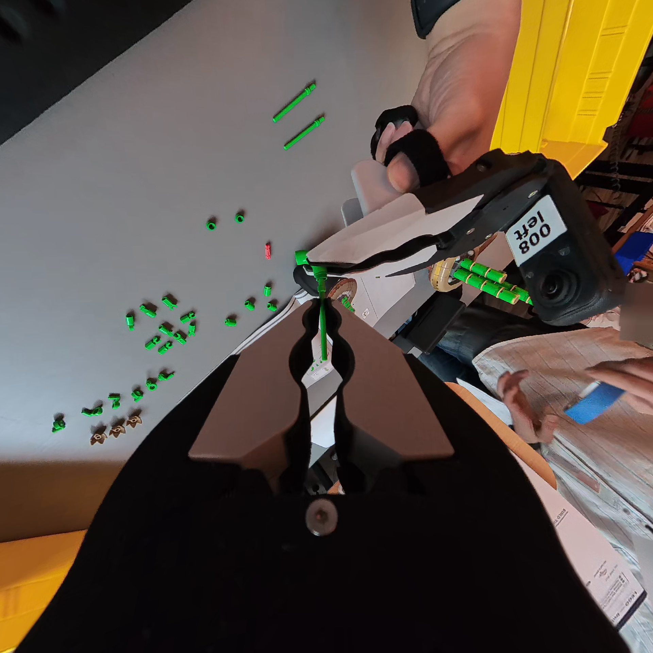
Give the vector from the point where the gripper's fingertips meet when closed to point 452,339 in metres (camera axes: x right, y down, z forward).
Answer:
(0.331, 0.047, 0.564)

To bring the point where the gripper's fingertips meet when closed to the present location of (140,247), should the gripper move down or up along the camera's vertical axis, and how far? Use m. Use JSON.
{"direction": "up", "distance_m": 0.052}

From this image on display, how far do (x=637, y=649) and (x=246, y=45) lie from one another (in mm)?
898

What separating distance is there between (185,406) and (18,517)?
0.395 metres

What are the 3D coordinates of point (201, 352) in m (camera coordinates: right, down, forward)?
(-0.144, 0.030, 0.315)

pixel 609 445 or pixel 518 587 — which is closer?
pixel 518 587

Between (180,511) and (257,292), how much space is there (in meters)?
0.278

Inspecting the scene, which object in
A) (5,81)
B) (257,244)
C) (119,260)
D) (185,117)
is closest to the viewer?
(5,81)

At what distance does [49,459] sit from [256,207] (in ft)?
1.070

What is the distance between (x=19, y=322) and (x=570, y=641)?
0.318 metres

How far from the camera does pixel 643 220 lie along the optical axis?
169.2 centimetres

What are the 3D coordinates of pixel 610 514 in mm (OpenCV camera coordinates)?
(420, 278, 406)

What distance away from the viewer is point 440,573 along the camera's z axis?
0.142 ft

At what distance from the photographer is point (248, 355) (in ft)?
0.312

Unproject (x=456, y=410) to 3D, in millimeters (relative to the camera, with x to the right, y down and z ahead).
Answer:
(36, 23, 76)

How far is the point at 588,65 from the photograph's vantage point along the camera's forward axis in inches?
15.16

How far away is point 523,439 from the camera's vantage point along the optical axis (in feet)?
1.515

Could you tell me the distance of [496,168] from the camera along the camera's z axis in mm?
138

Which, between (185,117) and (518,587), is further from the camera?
(185,117)

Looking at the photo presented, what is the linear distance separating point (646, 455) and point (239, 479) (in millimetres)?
508

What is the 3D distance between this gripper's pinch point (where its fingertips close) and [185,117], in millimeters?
181

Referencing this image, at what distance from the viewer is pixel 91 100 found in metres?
0.172

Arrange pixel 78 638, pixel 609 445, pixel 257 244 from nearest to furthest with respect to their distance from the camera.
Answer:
pixel 78 638, pixel 257 244, pixel 609 445

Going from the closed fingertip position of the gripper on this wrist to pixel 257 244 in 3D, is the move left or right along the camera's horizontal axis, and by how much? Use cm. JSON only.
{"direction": "left", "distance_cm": 7.0}

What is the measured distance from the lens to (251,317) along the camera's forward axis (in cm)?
33.1

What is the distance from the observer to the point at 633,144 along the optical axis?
2818 mm

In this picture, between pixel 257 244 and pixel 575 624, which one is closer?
pixel 575 624
